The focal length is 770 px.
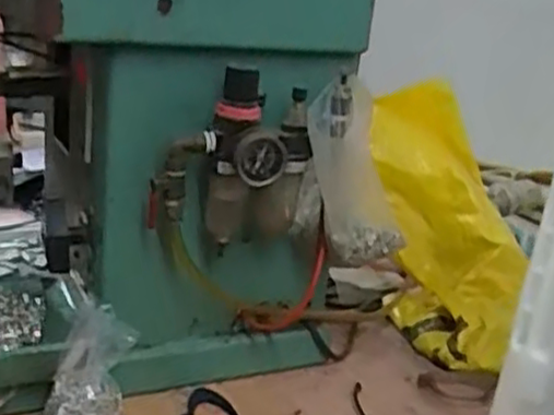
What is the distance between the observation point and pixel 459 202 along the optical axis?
84.9 cm

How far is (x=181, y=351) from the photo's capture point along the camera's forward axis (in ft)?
2.280

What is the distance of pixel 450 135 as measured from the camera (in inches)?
33.55

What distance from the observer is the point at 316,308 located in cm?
74.3

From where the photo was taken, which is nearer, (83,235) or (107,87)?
(107,87)

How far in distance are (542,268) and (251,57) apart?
0.310m

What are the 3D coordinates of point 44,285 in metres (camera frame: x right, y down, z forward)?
(-0.222, 0.075, 0.731)

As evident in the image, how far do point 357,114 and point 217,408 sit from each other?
28.3 cm

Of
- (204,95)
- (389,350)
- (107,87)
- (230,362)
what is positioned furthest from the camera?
(389,350)

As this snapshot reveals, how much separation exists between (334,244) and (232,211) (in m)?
0.091

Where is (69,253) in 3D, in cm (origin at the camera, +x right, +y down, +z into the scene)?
(-19.6, 4.4, 72.4)

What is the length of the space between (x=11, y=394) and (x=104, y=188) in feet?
0.603

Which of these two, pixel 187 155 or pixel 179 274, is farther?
pixel 179 274

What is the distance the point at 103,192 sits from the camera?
0.666m

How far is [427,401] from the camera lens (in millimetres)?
719

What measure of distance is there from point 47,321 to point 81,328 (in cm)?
9.1

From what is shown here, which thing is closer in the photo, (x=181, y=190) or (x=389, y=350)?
(x=181, y=190)

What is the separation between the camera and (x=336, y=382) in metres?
0.743

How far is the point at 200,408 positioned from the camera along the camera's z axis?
2.205ft

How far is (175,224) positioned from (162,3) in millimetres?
175

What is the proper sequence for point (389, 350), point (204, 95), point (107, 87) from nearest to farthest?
point (107, 87) → point (204, 95) → point (389, 350)

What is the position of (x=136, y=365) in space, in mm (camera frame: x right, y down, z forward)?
(-125, 140, 680)

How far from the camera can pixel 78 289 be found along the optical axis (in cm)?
71.5
